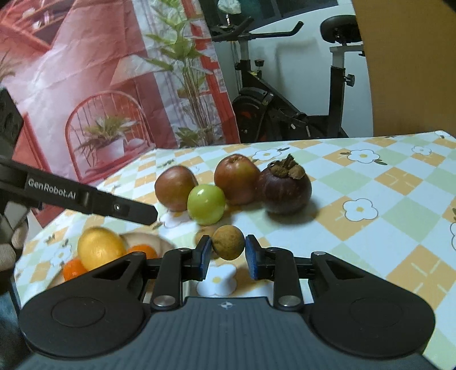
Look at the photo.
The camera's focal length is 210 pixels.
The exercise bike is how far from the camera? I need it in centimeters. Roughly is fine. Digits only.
111
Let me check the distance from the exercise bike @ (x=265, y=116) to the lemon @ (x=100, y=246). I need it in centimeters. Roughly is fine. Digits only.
109
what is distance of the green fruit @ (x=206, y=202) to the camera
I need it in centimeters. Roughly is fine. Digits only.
23
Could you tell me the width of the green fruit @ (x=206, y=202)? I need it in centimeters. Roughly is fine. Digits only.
4
